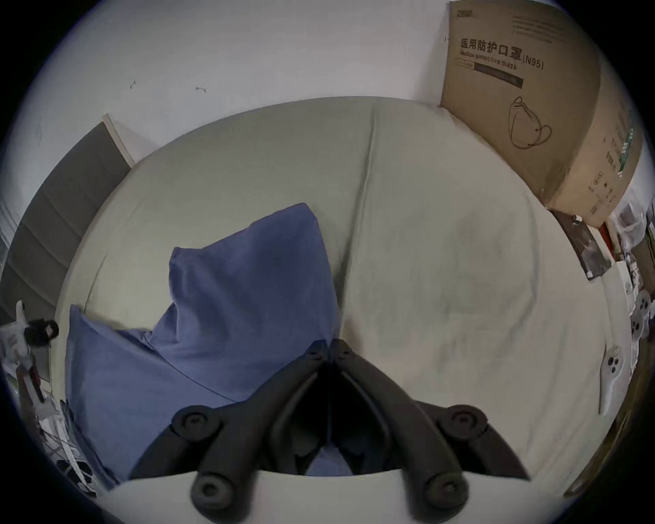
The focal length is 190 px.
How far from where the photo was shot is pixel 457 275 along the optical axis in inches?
6.02

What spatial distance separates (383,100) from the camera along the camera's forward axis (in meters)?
0.469

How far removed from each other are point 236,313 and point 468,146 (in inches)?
19.76

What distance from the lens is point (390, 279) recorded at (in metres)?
0.158

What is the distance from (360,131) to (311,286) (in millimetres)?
322

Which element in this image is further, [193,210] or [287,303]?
[193,210]

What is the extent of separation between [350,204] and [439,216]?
102 millimetres

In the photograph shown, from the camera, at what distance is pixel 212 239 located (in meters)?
0.202

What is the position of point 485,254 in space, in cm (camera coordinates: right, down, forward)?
(16.8, -0.9, 16.1)

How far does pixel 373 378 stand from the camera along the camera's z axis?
2.66 inches

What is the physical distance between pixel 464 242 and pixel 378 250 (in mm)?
97

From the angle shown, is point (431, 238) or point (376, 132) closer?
point (431, 238)

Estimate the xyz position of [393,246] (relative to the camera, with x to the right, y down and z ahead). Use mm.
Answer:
(62, -15, 174)

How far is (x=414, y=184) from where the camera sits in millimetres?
220

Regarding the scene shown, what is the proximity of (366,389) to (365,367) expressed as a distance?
14 millimetres

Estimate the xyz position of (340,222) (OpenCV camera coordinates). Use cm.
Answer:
(1.4, -4.1, 19.4)

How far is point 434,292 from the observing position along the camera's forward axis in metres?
0.147

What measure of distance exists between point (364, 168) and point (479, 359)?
257 millimetres

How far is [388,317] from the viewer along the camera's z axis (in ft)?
0.464

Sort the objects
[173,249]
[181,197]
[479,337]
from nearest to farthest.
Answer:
[479,337], [173,249], [181,197]

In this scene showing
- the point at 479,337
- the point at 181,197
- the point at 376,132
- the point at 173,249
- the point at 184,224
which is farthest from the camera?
the point at 376,132

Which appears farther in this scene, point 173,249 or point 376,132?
point 376,132

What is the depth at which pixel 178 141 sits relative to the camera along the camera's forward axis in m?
0.518
